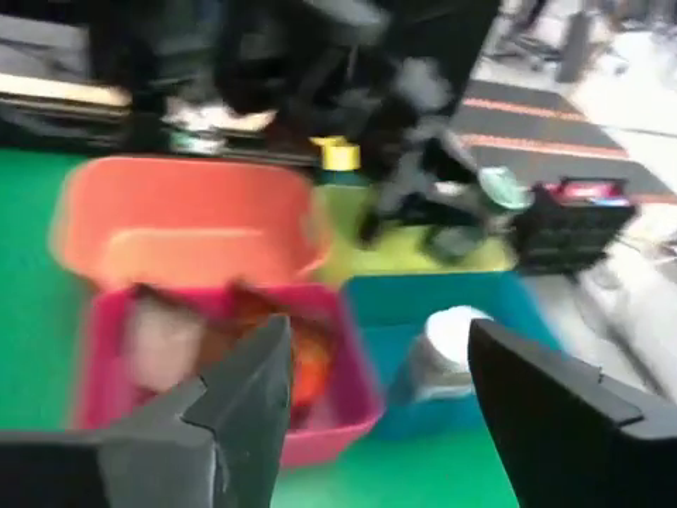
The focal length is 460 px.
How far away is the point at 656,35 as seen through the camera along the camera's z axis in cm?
488.5

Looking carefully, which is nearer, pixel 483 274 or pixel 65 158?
pixel 483 274

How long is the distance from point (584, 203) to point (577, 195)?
0.187ft

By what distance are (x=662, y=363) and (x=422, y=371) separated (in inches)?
77.27

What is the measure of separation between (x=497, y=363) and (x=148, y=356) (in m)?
0.251

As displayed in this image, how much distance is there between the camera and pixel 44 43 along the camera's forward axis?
66.4 centimetres

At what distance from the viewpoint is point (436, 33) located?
2054mm

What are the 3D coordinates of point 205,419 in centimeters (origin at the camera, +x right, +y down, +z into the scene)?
(-1.8, 2.2, 6.1)

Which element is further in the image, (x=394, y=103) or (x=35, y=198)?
(x=35, y=198)

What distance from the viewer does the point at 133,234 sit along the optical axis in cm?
44.6

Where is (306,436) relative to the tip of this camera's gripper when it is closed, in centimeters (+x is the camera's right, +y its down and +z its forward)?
(-3.1, 9.4, 17.3)

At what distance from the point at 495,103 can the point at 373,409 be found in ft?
11.858

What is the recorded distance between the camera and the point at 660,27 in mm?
4861

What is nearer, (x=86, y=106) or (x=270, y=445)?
(x=270, y=445)

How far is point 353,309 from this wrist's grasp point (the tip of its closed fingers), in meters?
0.309

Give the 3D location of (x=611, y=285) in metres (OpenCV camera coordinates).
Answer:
(1.279, 0.149, 2.117)

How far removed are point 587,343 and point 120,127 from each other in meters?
1.826

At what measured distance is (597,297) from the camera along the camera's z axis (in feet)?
6.645

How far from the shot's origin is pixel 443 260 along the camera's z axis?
1.485ft

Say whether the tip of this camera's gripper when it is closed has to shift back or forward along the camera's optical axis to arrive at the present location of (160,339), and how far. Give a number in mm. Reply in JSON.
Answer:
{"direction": "forward", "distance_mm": 171}

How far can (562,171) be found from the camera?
286.5 centimetres

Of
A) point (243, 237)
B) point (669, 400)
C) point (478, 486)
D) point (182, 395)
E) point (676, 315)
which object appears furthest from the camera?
point (676, 315)

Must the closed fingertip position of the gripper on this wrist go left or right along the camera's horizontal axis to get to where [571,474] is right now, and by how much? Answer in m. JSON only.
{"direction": "right", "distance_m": 0.023}

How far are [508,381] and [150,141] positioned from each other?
540 millimetres

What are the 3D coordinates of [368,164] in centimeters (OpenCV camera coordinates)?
(2.7, -7.9, 40.3)

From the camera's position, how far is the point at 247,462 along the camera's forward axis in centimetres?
7.4

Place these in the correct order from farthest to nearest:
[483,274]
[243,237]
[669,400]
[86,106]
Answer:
1. [669,400]
2. [86,106]
3. [243,237]
4. [483,274]
